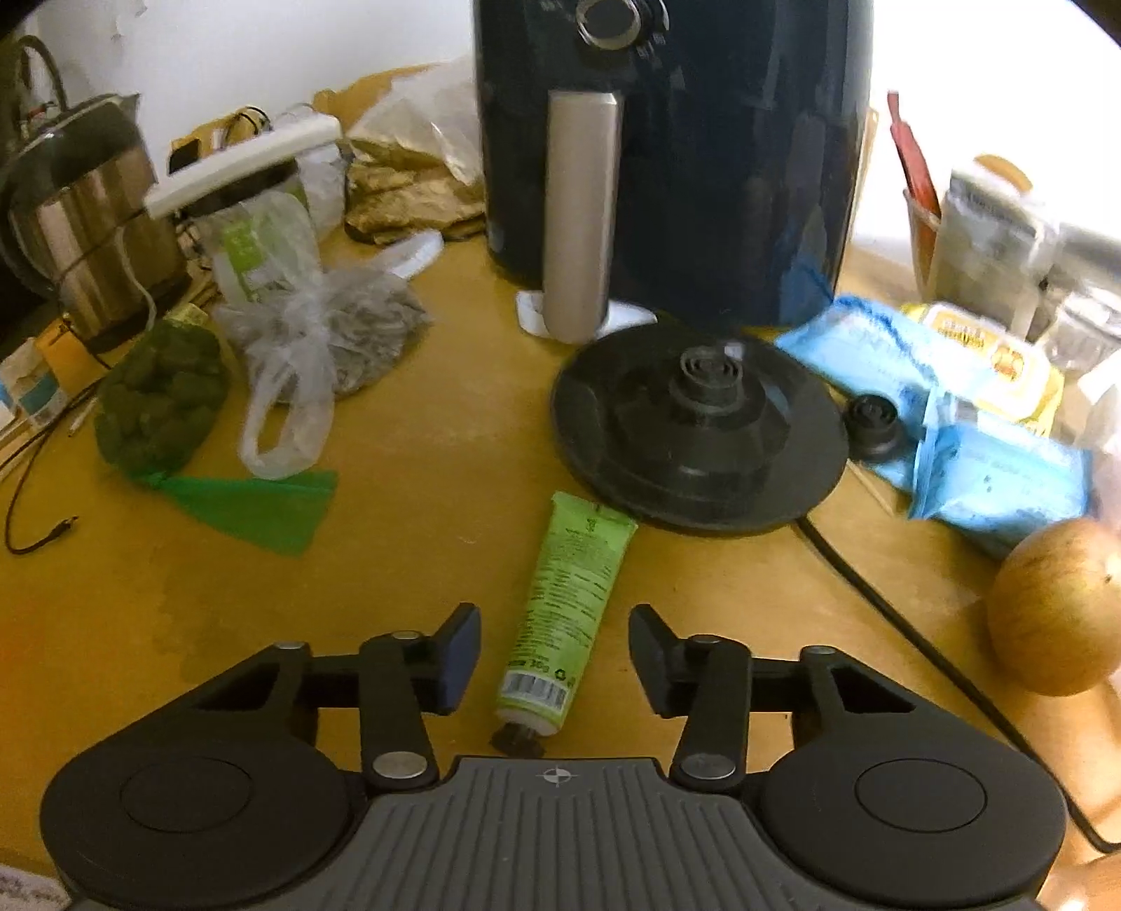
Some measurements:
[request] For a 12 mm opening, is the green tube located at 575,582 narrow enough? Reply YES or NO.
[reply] NO
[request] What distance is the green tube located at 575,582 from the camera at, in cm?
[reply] It's about 18.3 cm away.
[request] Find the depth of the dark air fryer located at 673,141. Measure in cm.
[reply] I'd say 21.5 cm.
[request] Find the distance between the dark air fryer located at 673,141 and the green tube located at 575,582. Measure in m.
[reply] Just about 0.213 m.
